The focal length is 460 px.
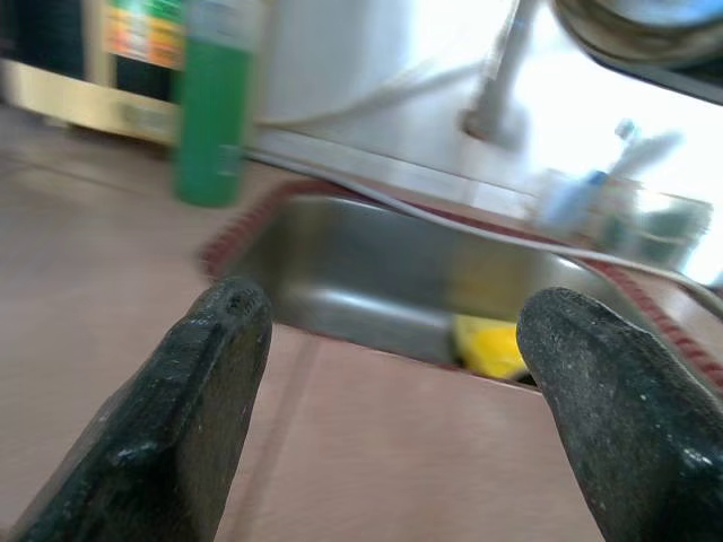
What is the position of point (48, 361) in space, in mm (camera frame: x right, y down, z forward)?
(-142, 42, 202)

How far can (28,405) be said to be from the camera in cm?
18.0

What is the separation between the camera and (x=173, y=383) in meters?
0.063

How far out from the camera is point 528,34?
21.86 inches

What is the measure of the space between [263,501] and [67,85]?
1.528 feet

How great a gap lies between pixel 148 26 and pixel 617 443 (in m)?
0.491

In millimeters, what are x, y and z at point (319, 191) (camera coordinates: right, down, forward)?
(-56, -94, 554)

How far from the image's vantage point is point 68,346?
21.3 cm

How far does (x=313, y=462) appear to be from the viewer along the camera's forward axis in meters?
0.189

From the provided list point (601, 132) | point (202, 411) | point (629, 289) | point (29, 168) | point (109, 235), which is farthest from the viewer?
point (601, 132)

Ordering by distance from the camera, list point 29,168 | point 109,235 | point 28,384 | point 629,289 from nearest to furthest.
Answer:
1. point 28,384
2. point 109,235
3. point 29,168
4. point 629,289

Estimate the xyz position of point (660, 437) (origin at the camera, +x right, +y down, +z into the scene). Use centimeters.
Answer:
(4.0, 2.3, 6.0)

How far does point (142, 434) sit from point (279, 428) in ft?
0.502

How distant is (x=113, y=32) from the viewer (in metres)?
0.421

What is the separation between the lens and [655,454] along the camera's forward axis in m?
0.061

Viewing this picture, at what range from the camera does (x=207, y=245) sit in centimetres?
33.9

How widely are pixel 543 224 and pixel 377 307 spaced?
9.57 inches

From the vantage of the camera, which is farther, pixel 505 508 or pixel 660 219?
pixel 660 219

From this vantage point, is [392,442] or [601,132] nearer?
[392,442]

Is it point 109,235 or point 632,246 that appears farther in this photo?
point 632,246

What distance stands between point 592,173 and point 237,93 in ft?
1.389

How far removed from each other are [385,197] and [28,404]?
44.1 cm

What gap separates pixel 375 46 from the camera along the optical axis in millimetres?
572
